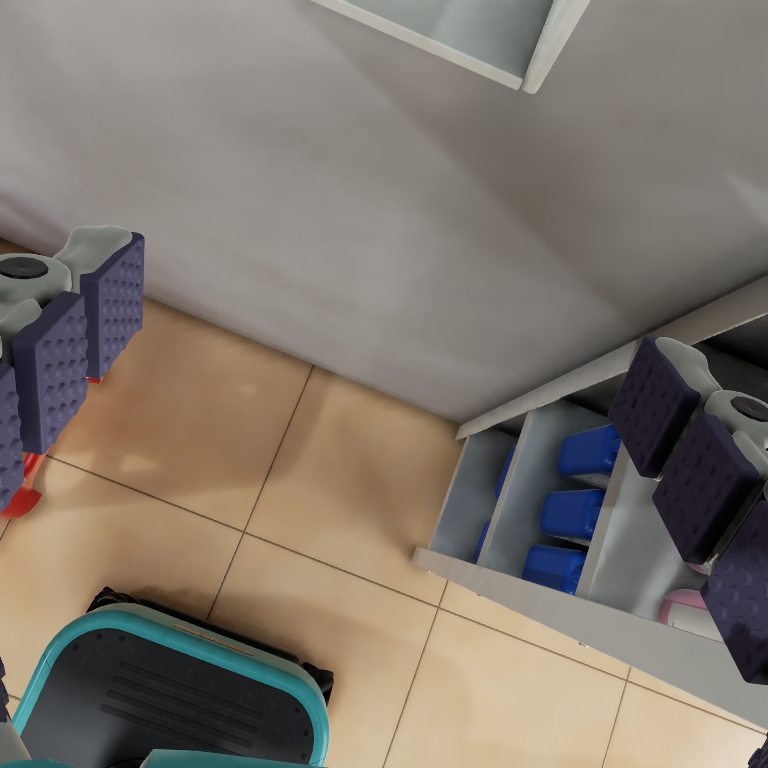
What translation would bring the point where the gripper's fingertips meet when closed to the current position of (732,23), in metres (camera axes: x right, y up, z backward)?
(0.165, 0.163, -0.178)

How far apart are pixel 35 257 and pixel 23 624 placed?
4.532ft

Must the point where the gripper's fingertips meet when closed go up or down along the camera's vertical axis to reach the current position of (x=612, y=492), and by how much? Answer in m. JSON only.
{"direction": "down", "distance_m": 0.109}

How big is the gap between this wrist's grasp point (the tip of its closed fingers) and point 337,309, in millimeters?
858

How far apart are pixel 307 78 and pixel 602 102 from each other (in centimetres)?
21.2

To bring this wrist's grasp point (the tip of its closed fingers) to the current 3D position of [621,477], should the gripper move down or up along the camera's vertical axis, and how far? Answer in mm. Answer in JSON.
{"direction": "down", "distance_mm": 94}

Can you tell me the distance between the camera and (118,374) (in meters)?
1.37

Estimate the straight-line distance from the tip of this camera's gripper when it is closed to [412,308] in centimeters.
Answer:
73.2

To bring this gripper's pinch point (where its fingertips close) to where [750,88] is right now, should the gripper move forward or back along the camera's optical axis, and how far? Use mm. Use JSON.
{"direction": "forward", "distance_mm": 210}

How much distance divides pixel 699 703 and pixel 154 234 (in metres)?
1.38

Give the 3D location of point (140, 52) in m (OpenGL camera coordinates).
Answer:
(-0.194, 0.264, -0.544)

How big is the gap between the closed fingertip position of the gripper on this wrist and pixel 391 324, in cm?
82.5

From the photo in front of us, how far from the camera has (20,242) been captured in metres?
1.36

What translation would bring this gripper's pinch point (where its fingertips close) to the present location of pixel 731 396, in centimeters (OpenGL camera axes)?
(6.6, -1.3, 1.7)

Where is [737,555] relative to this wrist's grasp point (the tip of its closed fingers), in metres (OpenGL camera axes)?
(0.054, -0.037, 0.041)

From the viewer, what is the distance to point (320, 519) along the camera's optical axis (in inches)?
53.98

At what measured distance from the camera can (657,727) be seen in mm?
1384

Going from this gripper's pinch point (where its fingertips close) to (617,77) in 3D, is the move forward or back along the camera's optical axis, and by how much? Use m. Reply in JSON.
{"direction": "forward", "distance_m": 0.236}

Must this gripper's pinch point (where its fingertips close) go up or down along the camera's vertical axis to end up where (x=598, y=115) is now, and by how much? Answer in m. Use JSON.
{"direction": "up", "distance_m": 0.155}

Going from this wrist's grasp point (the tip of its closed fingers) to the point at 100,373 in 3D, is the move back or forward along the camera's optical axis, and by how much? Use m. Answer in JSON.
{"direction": "back", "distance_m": 0.018}
